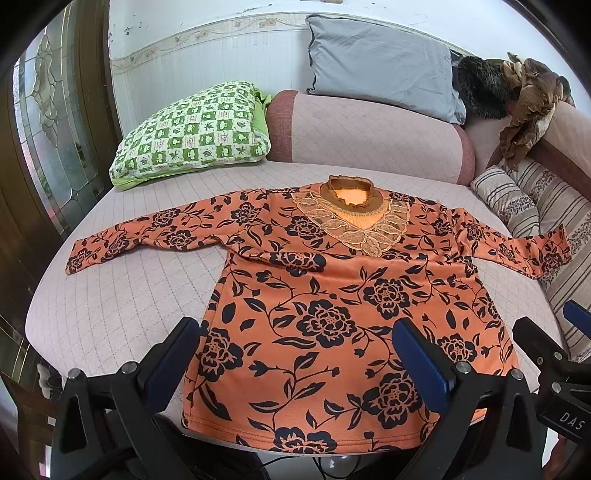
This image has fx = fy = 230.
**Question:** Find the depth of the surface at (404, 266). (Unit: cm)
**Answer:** about 32.6 cm

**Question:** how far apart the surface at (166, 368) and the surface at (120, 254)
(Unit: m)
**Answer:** about 0.427 m

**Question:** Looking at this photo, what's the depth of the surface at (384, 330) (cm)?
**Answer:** about 26.8 cm

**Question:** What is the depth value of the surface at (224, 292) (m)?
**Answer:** about 0.307 m

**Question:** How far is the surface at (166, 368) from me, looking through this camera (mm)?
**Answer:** about 72 mm

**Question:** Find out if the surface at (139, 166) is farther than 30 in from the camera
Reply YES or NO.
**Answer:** NO

